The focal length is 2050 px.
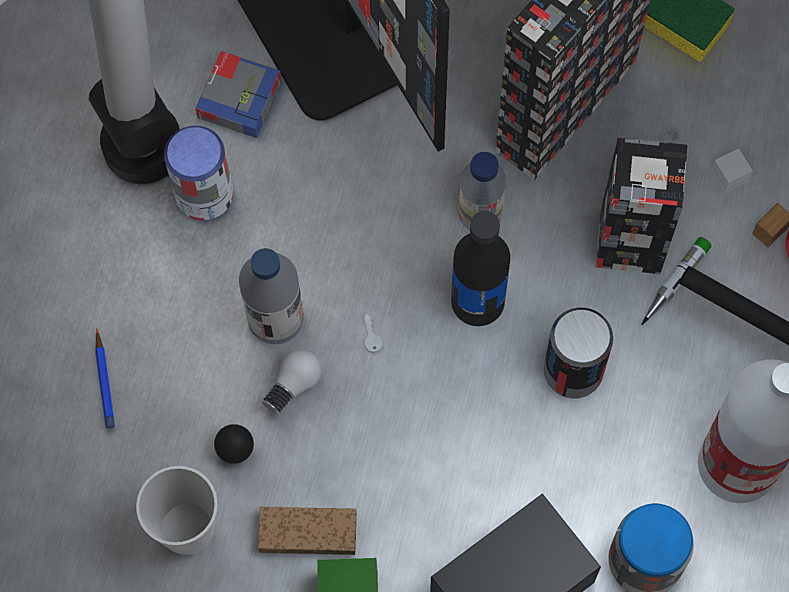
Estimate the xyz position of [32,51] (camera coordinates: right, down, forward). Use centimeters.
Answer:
(-42.3, -28.6, 239.5)

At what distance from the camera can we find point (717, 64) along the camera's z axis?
7.818ft

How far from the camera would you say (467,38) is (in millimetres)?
2397

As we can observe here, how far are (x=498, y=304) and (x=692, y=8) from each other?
0.43m

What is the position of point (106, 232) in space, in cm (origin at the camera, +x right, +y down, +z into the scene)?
(-32.6, -7.2, 231.8)

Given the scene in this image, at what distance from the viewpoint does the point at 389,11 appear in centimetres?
208.5

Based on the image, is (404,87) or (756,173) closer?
(404,87)

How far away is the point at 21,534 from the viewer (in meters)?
2.20

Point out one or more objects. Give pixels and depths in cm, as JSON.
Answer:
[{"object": "can", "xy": [199, 172], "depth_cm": 221.0}, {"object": "box", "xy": [238, 94], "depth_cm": 234.6}]

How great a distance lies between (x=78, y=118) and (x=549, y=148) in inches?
21.50

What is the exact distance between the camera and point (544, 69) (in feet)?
6.81

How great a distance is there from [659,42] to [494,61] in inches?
7.67

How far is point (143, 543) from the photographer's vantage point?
7.208 ft

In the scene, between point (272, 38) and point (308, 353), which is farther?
point (272, 38)

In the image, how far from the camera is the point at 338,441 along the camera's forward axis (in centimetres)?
223.4

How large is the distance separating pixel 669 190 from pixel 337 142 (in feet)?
1.41

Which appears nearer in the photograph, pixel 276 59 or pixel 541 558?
pixel 541 558

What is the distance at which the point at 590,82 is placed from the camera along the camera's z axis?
2.25m
